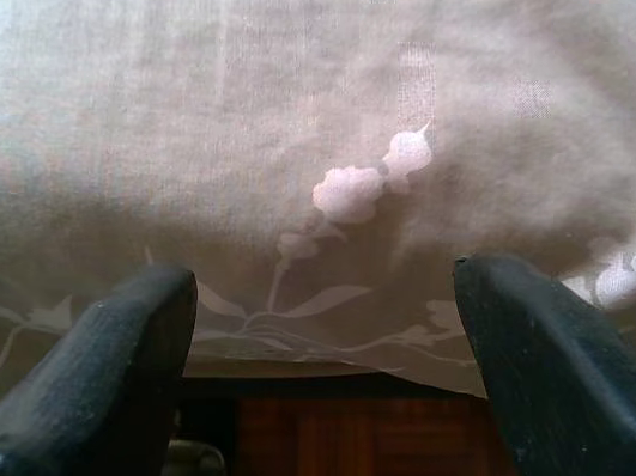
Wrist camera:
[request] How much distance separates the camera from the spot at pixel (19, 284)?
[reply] 155 millimetres
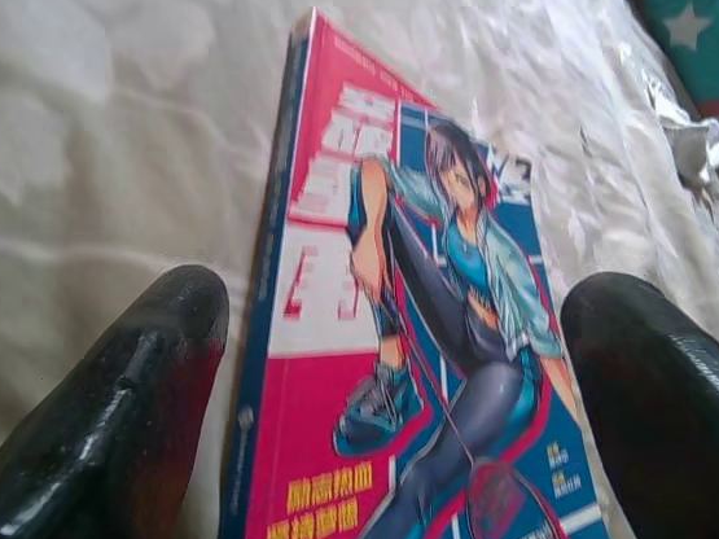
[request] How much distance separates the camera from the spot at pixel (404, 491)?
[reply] 148 millimetres
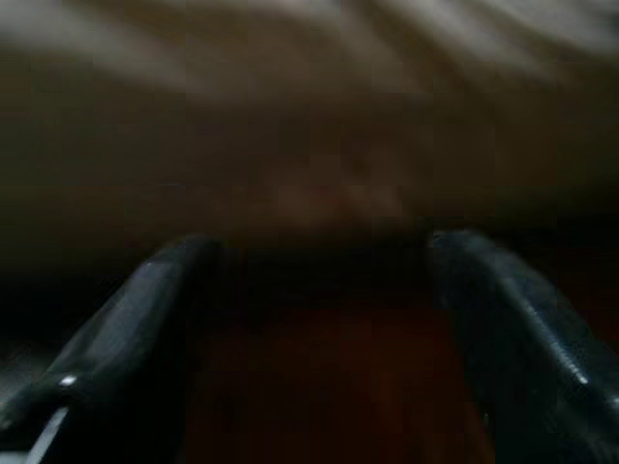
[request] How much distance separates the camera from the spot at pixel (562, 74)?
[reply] 209 millimetres
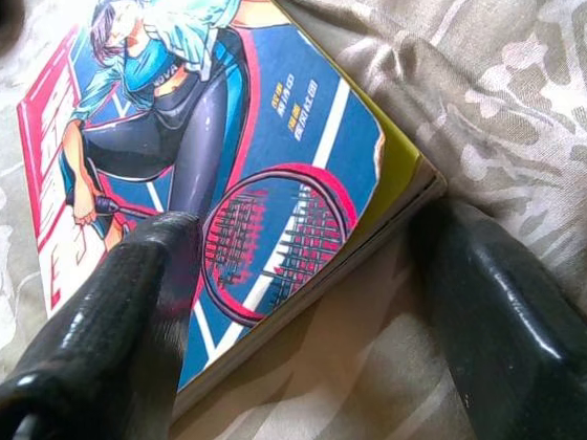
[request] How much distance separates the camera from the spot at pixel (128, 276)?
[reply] 67 millimetres
